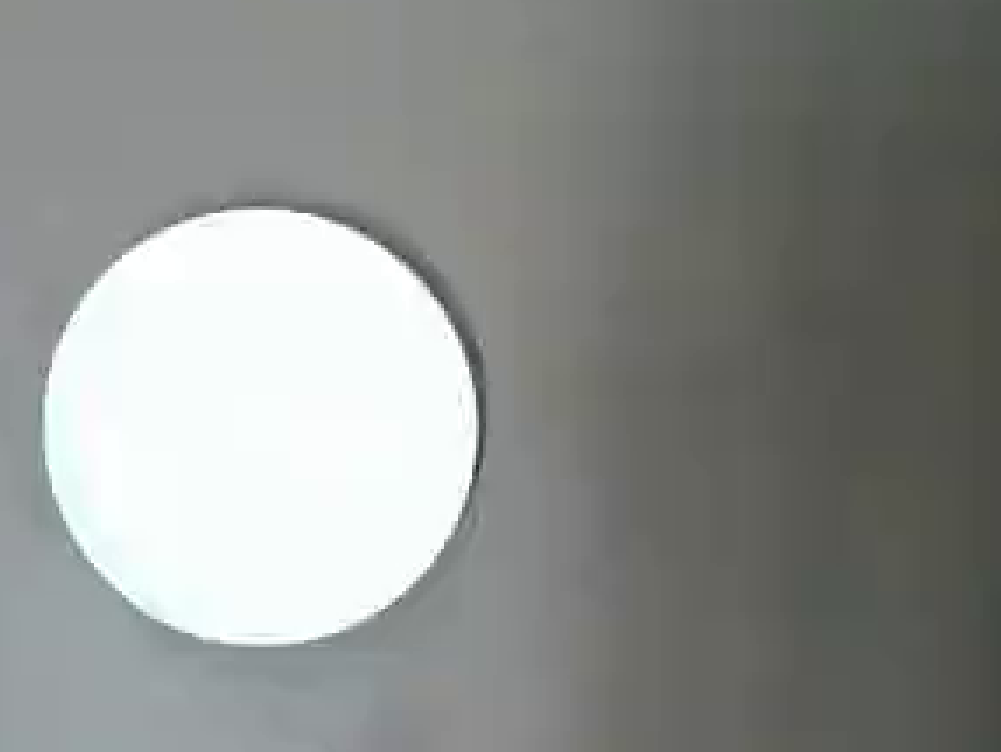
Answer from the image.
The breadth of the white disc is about 19 centimetres.
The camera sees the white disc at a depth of 59 centimetres.
